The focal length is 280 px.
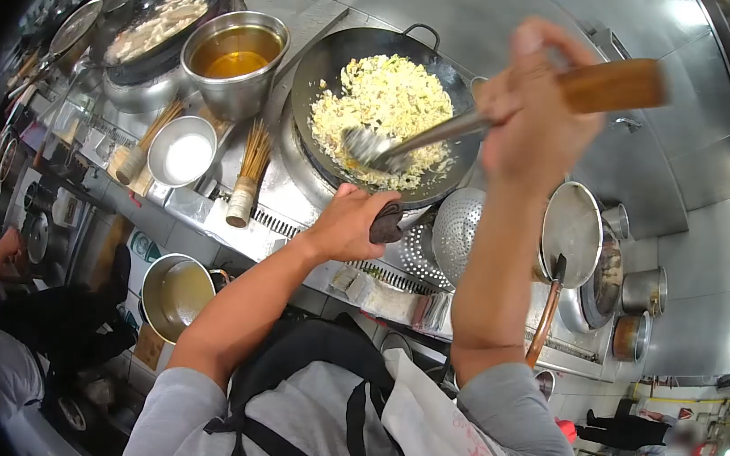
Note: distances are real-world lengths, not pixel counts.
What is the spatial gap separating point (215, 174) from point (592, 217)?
42.47 inches

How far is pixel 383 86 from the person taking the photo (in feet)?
2.059

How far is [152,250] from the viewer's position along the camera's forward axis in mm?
1152

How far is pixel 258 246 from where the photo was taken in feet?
1.884

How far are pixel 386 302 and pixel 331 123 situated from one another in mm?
415

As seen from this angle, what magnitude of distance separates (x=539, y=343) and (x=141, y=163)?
3.448 feet

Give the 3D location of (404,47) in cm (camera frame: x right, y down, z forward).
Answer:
(9.7, -47.8, 60.8)

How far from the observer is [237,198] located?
0.535 meters

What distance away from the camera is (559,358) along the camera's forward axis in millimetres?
742

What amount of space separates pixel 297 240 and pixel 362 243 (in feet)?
0.308

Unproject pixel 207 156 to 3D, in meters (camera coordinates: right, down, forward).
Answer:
(-0.357, -0.164, 0.534)

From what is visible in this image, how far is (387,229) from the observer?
396 millimetres

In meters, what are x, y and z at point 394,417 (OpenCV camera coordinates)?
(0.021, 0.150, 0.179)

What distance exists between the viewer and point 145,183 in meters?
0.510

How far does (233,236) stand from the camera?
56.0 centimetres

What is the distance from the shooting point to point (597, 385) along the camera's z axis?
1702 mm

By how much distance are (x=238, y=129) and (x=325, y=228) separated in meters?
0.497
